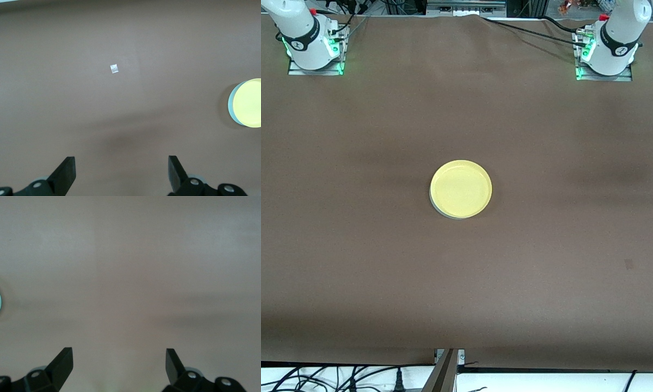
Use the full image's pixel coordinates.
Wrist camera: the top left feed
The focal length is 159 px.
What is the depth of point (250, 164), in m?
0.644
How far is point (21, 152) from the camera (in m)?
0.598
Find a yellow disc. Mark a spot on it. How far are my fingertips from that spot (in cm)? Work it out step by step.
Where the fingertips would meet: pixel (121, 159), depth ≈ 16.4 cm
Yellow disc: pixel (248, 102), depth ≈ 60.0 cm
Ahead = object depth - fingertip depth = 60.0 - 16.4 = 43.6 cm
Right of the fingertips ≈ 45.8 cm
Down from the fingertips ≈ -5.1 cm
Straight-line distance = √(ahead² + right² + down²) = √(43.6² + 45.8² + (-5.1)²) = 63.4 cm
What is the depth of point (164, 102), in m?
0.603
